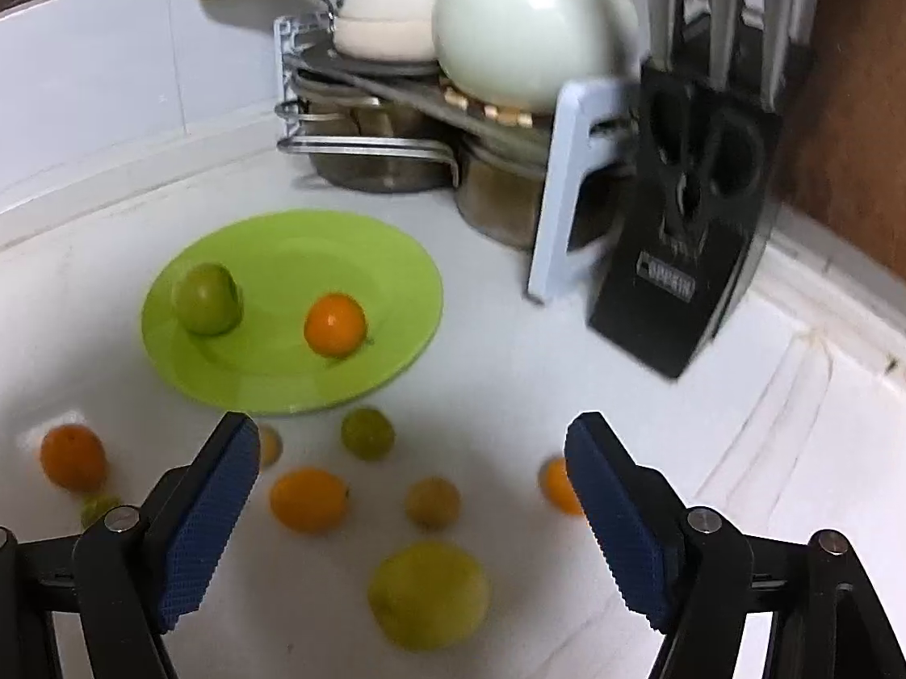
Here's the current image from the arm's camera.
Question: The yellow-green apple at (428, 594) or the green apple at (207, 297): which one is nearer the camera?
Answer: The yellow-green apple

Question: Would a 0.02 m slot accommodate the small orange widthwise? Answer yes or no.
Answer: No

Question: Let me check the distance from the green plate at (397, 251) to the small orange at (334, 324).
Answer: Around 0.113 m

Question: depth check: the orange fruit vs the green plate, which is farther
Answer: The green plate

